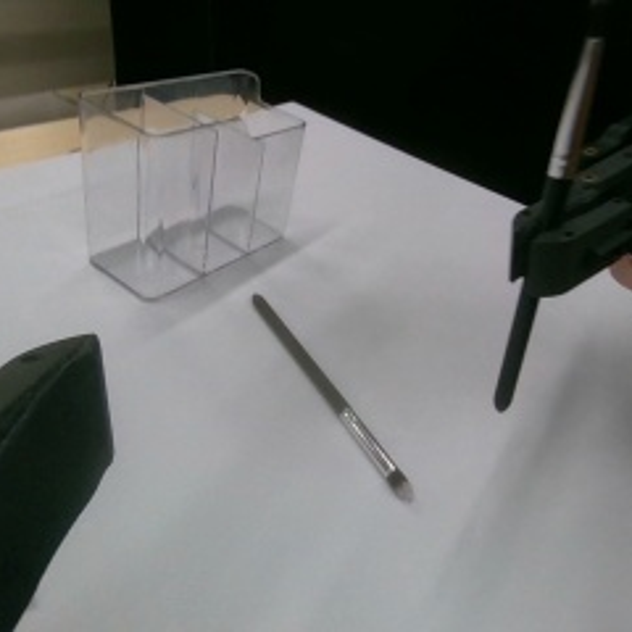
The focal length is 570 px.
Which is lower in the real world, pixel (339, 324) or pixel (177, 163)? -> Pixel (339, 324).
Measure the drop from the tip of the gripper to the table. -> 0.140 m.
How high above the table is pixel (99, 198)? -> 0.048 m.
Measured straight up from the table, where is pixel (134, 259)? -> 0.022 m.
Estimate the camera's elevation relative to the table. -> 0.213 m.
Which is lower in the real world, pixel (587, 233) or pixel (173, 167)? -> Pixel (173, 167).
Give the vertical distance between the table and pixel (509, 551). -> 0.000 m.
